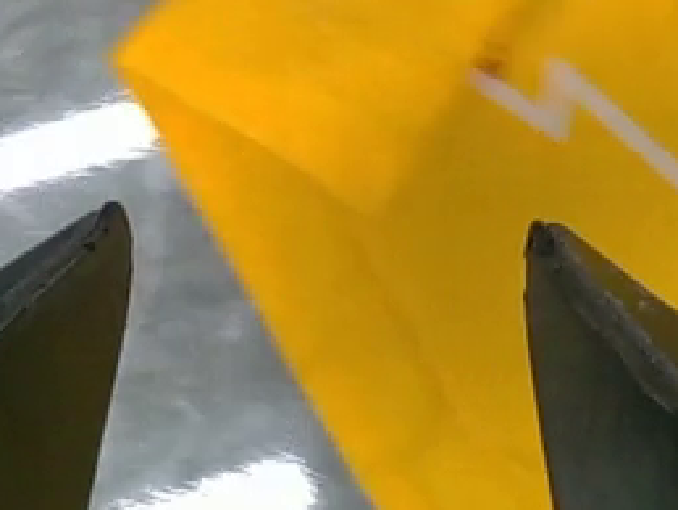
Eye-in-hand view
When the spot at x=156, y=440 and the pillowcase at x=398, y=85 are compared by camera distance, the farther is the spot at x=156, y=440.
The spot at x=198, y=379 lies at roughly 344 mm from the camera.
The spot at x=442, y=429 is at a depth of 344 mm.
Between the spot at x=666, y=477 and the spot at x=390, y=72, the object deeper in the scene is the spot at x=390, y=72.
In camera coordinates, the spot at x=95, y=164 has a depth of 333 mm.
